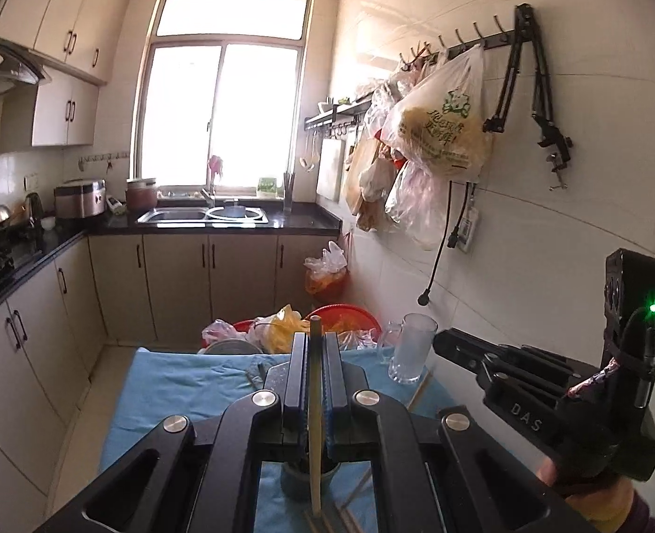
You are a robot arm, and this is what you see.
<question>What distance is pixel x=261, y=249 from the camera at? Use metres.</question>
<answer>1.51 metres or so.</answer>
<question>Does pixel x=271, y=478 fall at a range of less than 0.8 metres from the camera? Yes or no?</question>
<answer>yes</answer>
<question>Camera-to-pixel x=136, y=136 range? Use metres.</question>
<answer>Around 1.55 metres.</answer>
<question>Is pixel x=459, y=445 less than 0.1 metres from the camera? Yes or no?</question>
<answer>yes</answer>
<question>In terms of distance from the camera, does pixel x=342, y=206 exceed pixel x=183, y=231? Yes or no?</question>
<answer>yes</answer>
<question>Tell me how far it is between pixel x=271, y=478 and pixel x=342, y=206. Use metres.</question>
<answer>Around 1.38 metres.</answer>
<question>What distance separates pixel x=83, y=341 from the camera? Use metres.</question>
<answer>1.09 metres or so.</answer>
